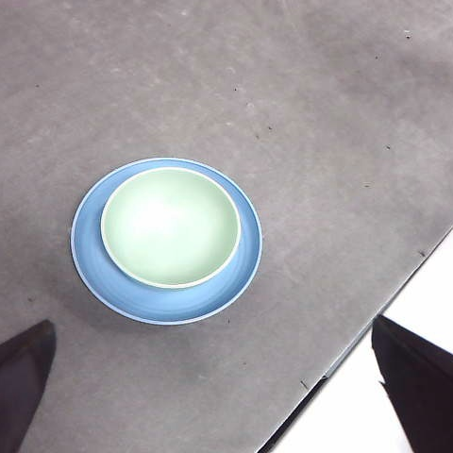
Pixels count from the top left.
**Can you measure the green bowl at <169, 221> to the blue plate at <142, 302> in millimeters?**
99

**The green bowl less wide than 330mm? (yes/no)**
yes

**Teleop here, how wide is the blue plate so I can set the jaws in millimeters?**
201

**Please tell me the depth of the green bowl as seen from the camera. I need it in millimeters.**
476

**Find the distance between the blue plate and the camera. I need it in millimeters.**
424

